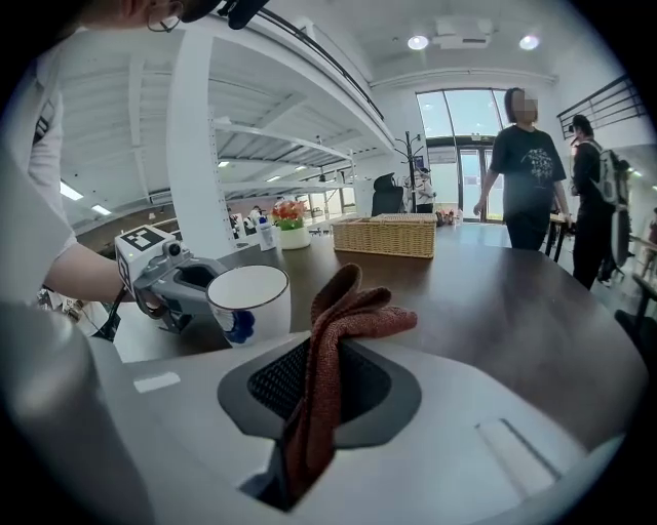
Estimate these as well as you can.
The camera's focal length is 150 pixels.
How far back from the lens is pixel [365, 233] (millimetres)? 438 mm
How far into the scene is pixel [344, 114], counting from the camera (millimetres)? 1911 mm
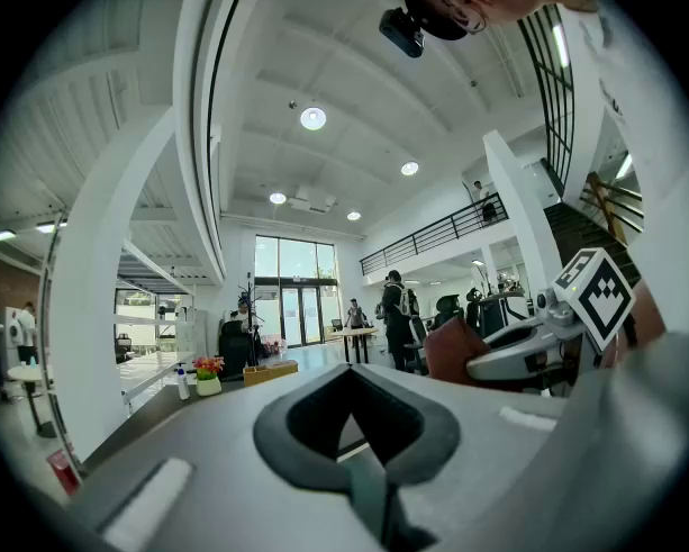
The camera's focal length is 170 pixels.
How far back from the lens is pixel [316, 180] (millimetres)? 4749 mm
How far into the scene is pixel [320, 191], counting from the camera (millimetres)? 5020 mm
